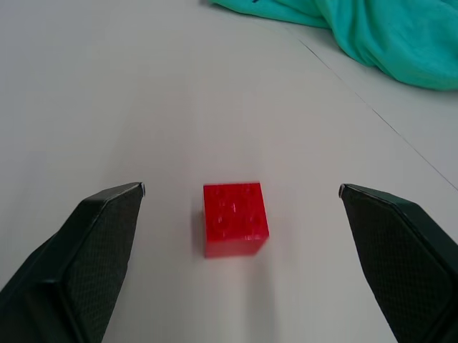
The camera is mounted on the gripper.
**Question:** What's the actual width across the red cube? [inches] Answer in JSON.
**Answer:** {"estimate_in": 1.2}

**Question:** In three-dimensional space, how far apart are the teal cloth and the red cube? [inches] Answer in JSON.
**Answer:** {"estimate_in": 10.1}

